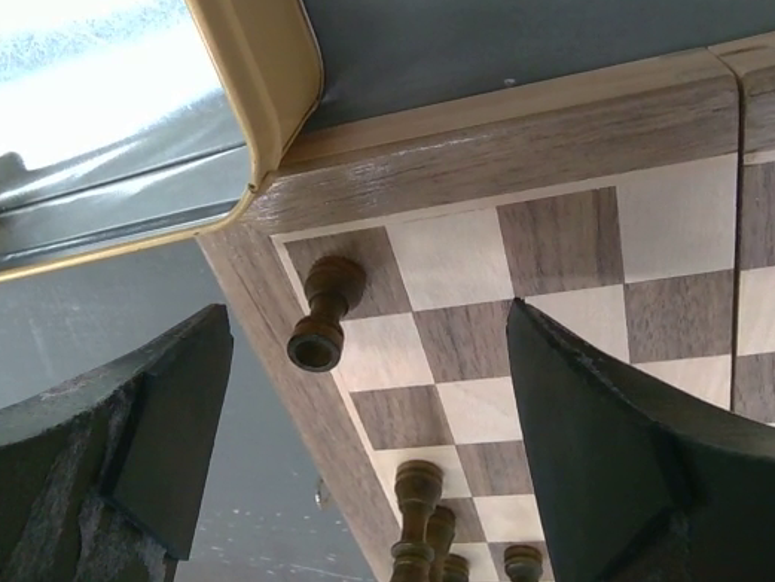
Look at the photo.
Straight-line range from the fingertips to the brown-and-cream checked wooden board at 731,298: 9.7 cm.
